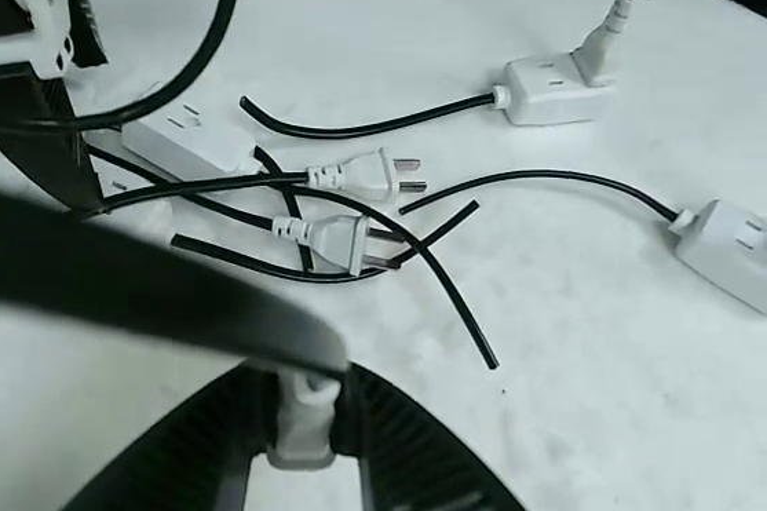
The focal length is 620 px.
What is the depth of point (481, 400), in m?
0.24
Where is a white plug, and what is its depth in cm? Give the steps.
Location: (302, 422)
Edge pixels: (277, 418), (332, 426)
Size in pixels = √((332 − 277)² + (426 − 418)²) = 56 px
Actual size ≈ 1.1 cm
Depth = focal length × actual size / size in pixels = 620 × 1.1 / 56 = 12.2 cm
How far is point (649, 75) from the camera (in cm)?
33.2
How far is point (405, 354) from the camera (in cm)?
24.3
